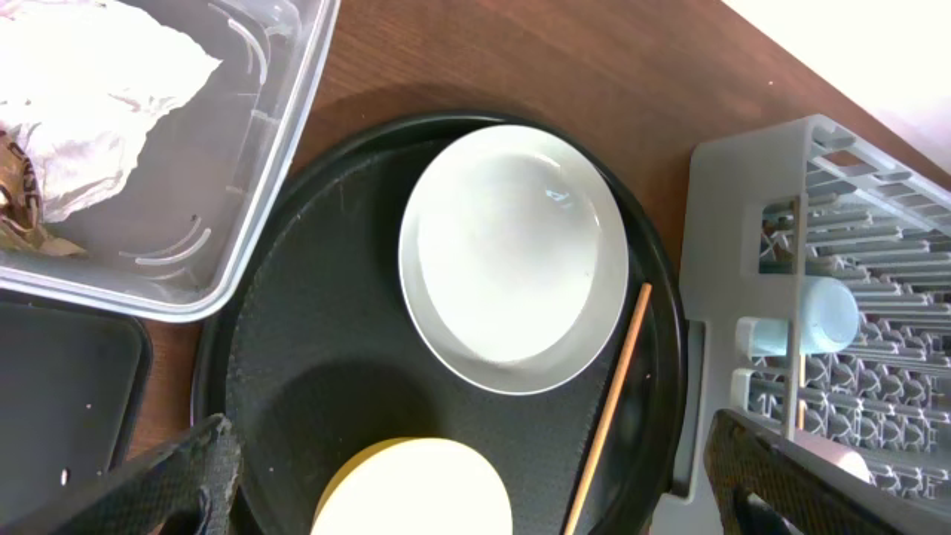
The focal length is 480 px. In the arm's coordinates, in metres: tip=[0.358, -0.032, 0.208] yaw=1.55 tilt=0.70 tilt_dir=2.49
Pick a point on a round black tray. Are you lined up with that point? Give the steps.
Round black tray: at (324, 379)
Where the gripper would land if it went straight down: (313, 352)
Gap right in the picture: about 0.007 m
Gap up in the picture: about -0.016 m
Picture right, in the arm's axes = (cos(yaw), sin(yaw)) = (cos(1.55), sin(1.55)) = (0.021, 1.000)
Picture up, in the arm's axes = (-sin(yaw), cos(yaw)) = (-1.000, 0.021)
Move = gap right * picture right + gap up * picture up = 0.007 * (0.021, 1.000) + (-0.016) * (-1.000, 0.021) = (0.016, 0.007) m
Goal = tip + move = (0.358, -0.032) + (0.016, 0.007) = (0.374, -0.025) m
Length of the move = sqrt(0.016^2 + 0.007^2) = 0.017 m
Lined up (within 0.02 m)? 0.017 < 0.02, so yes
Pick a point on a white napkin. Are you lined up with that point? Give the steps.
White napkin: at (104, 69)
Where the gripper would land if it went straight down: (313, 352)
Gap right in the picture: about -0.105 m
Gap up in the picture: about 0.137 m
Picture right, in the arm's axes = (cos(yaw), sin(yaw)) = (cos(1.55), sin(1.55)) = (0.021, 1.000)
Picture up, in the arm's axes = (-sin(yaw), cos(yaw)) = (-1.000, 0.021)
Move = gap right * picture right + gap up * picture up = -0.105 * (0.021, 1.000) + 0.137 * (-1.000, 0.021) = (-0.139, -0.102) m
Goal = tip + move = (0.358, -0.032) + (-0.139, -0.102) = (0.219, -0.134) m
Length of the move = sqrt((-0.139)^2 + (-0.102)^2) = 0.172 m
Lined up (within 0.02 m)? 0.172 >= 0.02, so no
